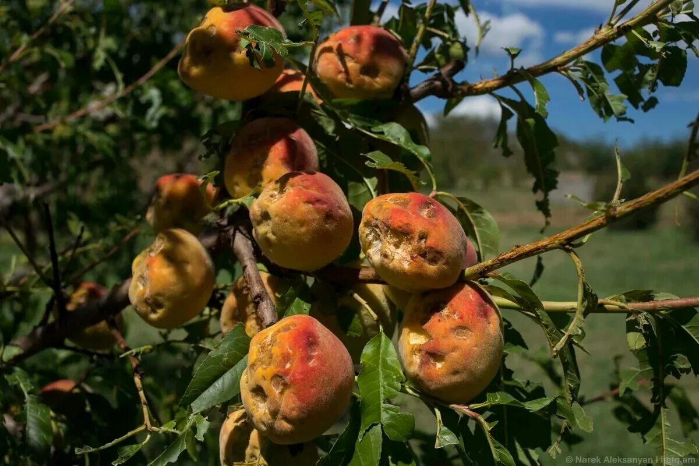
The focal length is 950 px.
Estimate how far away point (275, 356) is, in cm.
50.7
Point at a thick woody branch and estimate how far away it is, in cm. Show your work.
Location: (254, 278)
Edge pixels: (236, 230), (269, 325)
Apparent size = √((269 - 236)² + (325 - 230)²) = 101 px
True size ≈ 6.0 cm
Depth = focal length × true size / apparent size = 950 × 6.0 / 101 = 56.4 cm
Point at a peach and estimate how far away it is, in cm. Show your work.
Location: (296, 380)
Edge pixels: (282, 444), (309, 316)
Apparent size = √((309 - 282)² + (444 - 316)²) = 131 px
True size ≈ 7.1 cm
Depth = focal length × true size / apparent size = 950 × 7.1 / 131 = 51.5 cm
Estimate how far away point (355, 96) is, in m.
0.648
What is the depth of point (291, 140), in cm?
59.4
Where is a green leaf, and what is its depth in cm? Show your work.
Location: (383, 389)
Edge pixels: (374, 336), (391, 438)
Apparent size = √((391 - 374)² + (438 - 336)²) = 103 px
True size ≈ 5.7 cm
Depth = focal length × true size / apparent size = 950 × 5.7 / 103 = 52.6 cm
